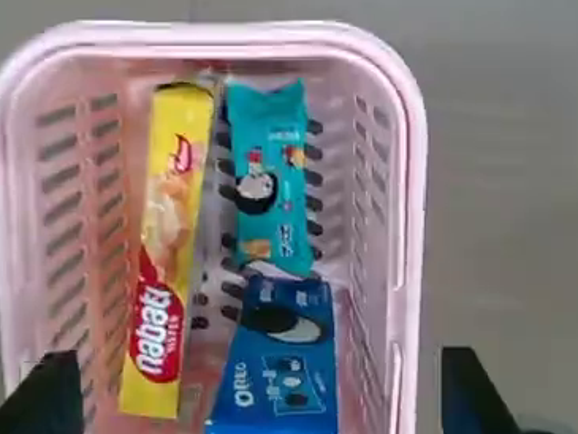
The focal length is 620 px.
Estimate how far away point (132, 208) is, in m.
0.43
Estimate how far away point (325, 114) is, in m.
0.42
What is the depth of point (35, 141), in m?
0.30
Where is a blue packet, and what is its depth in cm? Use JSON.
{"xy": [271, 392], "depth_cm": 30.2}
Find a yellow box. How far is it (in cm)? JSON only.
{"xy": [167, 270], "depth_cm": 34.2}
